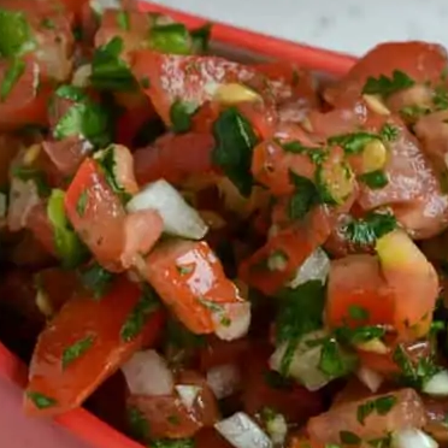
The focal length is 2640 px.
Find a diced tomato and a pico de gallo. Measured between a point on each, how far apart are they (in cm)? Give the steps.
Diced tomato: pixel (89, 345), depth ≈ 32.8 cm
Pico de gallo: pixel (314, 286), depth ≈ 33.0 cm
Difference across the image ≈ 2.9 cm
Depth difference = 33.0 − 32.8 = 0.2 cm
Distance = √(difference across the image² + depth difference²) = √(2.9² + 0.2²) = 2.9 cm
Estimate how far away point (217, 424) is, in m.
0.33
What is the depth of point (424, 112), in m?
0.35
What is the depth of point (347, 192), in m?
0.33
